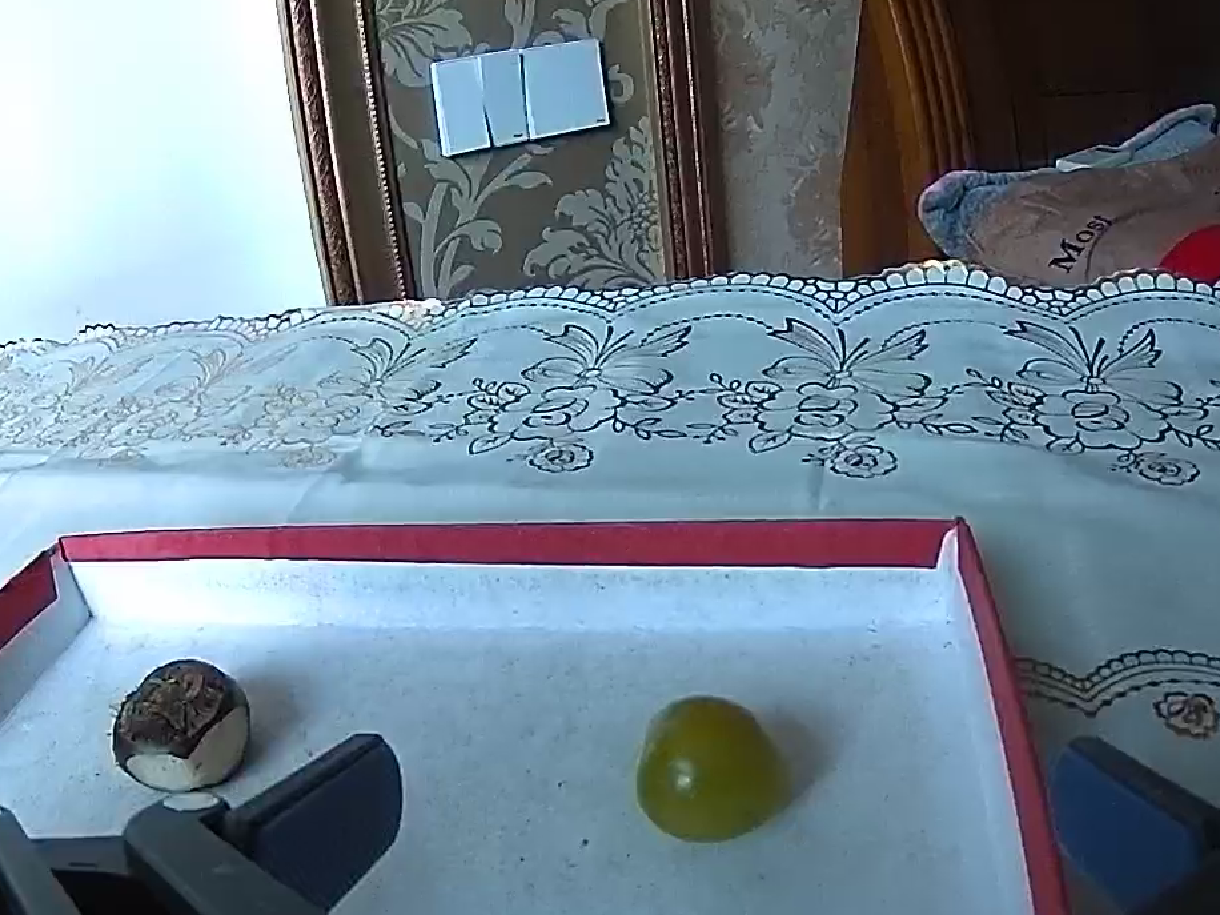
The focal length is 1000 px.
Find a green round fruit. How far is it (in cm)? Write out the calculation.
Location: (713, 771)
Opposite edges: (671, 702), (739, 837)
Span in the image = sqrt((739 - 671)**2 + (837 - 702)**2) = 151 px
Actual span ~ 3.4 cm
Distance = focal length * actual span / span in the image = 1000 * 3.4 / 151 = 22.5 cm
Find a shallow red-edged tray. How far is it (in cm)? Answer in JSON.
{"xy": [1003, 671], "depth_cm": 22.2}
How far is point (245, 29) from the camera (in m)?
0.71
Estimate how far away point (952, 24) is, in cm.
104.6
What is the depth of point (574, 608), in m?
0.29
